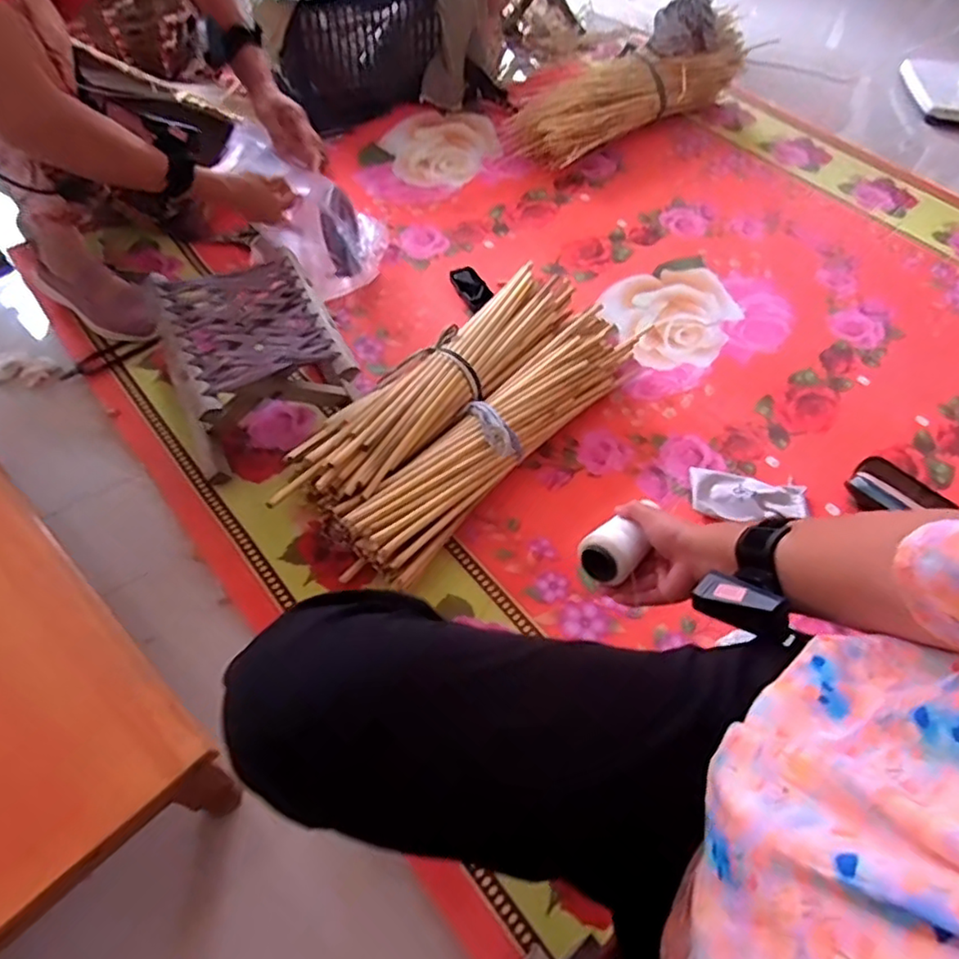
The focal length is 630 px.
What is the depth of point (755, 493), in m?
0.951
